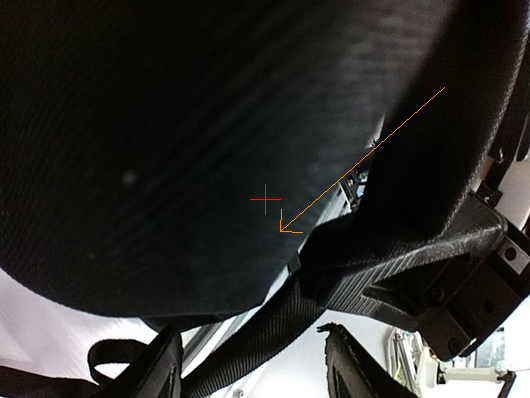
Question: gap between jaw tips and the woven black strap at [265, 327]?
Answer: 0.5 in

